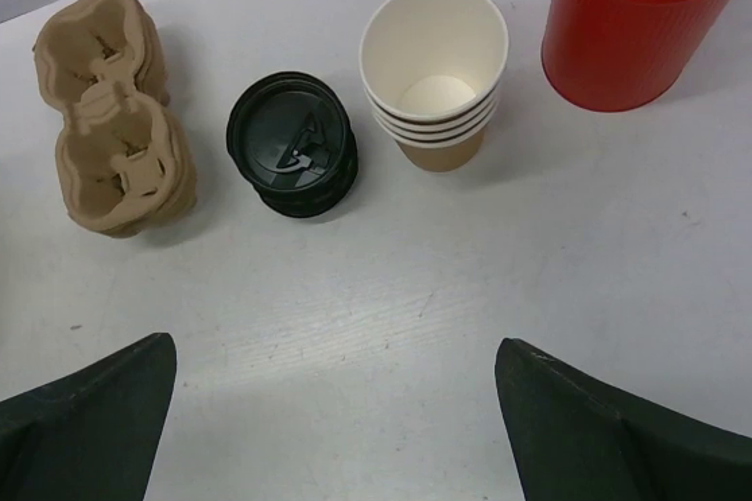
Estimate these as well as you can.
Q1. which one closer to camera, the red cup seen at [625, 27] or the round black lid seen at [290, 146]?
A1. the red cup

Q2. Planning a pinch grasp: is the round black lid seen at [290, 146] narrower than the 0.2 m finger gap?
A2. yes

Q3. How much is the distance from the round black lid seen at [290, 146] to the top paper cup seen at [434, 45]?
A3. 0.125 m

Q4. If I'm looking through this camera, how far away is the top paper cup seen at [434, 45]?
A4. 0.357 m

